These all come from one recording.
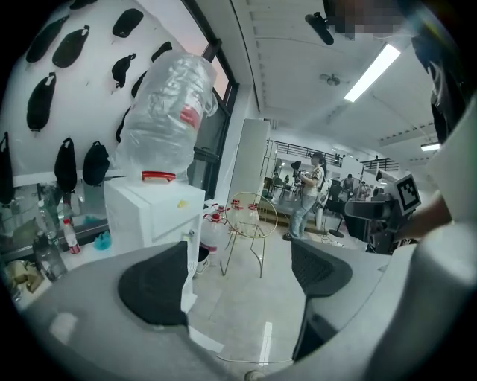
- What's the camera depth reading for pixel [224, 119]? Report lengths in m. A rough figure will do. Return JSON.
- {"estimate_m": 1.66}
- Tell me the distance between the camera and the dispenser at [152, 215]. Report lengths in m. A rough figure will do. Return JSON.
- {"estimate_m": 0.23}
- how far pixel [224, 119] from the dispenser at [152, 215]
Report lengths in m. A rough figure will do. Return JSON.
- {"estimate_m": 1.88}
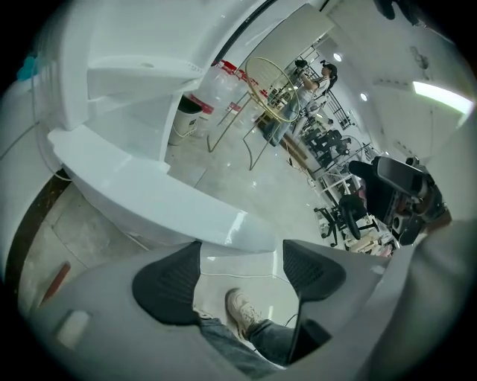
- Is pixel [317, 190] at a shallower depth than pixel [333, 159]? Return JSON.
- {"estimate": true}
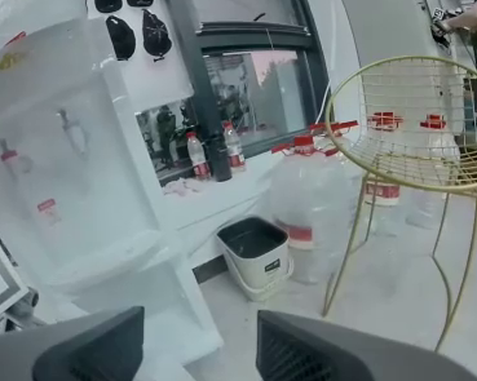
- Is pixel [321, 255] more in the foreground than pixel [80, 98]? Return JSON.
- {"estimate": false}
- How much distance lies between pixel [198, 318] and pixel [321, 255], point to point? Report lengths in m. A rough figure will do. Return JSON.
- {"estimate_m": 0.47}
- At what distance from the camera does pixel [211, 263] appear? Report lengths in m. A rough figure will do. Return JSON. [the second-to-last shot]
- {"estimate_m": 0.42}
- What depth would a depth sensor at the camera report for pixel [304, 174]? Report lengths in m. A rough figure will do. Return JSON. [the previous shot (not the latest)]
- {"estimate_m": 2.23}
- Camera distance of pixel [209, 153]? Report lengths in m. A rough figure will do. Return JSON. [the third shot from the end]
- {"estimate_m": 1.53}
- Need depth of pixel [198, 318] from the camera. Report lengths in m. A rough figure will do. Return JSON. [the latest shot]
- {"estimate_m": 0.48}
